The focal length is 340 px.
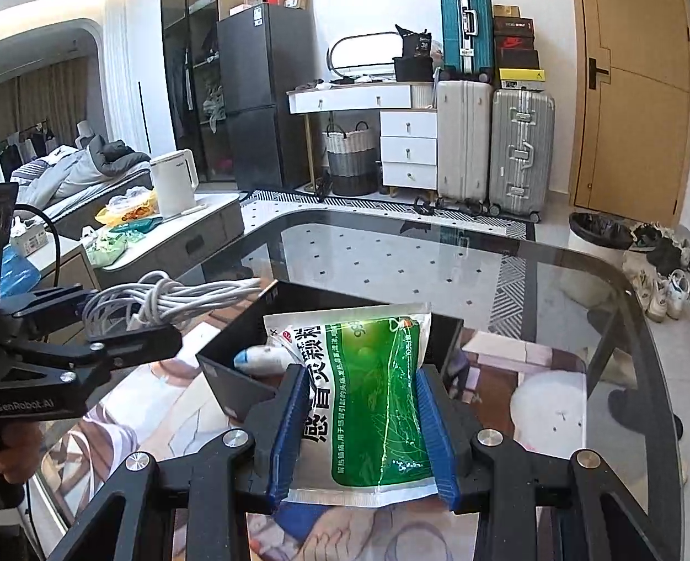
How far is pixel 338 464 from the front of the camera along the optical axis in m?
0.100

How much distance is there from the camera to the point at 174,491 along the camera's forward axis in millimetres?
62

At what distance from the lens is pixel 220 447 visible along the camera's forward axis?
0.238 feet

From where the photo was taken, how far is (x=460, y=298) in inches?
16.43

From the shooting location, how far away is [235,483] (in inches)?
2.55

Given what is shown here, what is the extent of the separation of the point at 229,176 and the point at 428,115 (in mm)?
1756

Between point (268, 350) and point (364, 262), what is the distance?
29.2cm

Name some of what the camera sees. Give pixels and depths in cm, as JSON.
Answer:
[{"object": "black box", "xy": [230, 379], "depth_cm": 22.5}, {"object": "bin", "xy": [599, 241], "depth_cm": 87.7}, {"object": "printed mat", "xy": [539, 395], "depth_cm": 25.8}, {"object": "kettle", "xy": [175, 180], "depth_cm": 105.5}]

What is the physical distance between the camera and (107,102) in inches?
99.71

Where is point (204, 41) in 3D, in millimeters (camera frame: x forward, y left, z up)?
(2089, 1175, 1955)

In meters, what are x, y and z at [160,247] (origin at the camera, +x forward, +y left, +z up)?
(0.911, 0.558, 0.104)

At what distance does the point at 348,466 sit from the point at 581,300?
0.429 metres

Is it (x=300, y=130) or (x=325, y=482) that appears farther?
(x=300, y=130)

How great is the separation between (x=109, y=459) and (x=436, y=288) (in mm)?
432

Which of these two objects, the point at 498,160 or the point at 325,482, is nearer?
the point at 325,482

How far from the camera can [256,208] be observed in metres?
2.161

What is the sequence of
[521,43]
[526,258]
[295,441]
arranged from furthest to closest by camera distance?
[521,43] > [526,258] > [295,441]

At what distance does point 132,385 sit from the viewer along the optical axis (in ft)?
0.988
